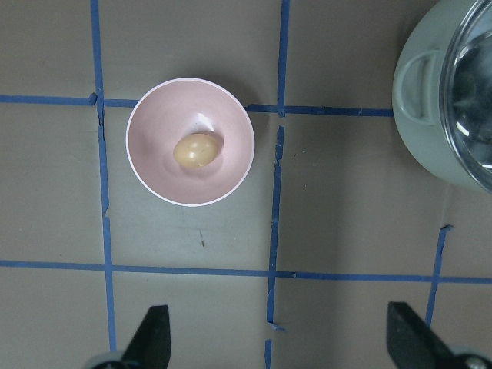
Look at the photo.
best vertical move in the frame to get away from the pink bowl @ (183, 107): down
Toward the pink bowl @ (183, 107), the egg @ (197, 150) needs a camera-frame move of 1.9 cm left, 5.4 cm up and 1.5 cm forward.
